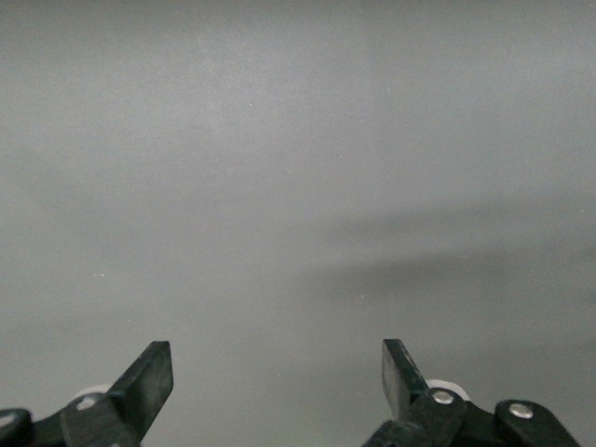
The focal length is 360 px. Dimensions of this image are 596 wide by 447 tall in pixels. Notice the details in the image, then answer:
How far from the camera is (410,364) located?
12.6cm

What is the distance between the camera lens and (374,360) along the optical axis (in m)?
0.555

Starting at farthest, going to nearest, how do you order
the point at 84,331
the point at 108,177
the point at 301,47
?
the point at 84,331 > the point at 108,177 > the point at 301,47

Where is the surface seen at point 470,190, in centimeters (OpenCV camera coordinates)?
(23.4, -5.1, 49.5)

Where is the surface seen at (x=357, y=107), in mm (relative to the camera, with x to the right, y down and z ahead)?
(74, -158, 475)

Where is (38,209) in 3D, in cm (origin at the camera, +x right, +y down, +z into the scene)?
(-37.9, -2.7, 51.7)

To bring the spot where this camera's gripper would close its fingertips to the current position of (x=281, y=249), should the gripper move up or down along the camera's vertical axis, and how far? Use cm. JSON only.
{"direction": "up", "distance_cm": 3.1}

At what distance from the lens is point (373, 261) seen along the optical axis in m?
0.521

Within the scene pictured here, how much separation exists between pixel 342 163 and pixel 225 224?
0.606ft

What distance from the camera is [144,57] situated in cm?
46.9

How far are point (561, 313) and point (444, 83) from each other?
0.378 m

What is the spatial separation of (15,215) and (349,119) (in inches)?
19.61

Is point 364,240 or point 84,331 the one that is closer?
point 364,240

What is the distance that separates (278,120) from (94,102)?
0.822 ft

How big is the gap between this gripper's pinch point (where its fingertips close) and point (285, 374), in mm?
435

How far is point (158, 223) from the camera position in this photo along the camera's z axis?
51.7cm

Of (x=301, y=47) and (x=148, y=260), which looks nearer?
(x=301, y=47)

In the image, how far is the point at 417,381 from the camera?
4.57 inches

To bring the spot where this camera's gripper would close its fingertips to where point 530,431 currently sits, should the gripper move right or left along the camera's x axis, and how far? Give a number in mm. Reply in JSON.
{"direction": "right", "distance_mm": 67}

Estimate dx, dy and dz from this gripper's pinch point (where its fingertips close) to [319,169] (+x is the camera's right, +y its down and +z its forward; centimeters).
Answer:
(3.6, -14.2, 33.0)

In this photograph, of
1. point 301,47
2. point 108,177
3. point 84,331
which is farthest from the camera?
point 84,331

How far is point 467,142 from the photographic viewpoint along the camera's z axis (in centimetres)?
48.1

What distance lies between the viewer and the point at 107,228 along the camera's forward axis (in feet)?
1.710

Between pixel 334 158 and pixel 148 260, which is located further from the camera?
pixel 148 260

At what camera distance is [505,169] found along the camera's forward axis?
487mm

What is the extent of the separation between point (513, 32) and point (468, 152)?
0.506 ft
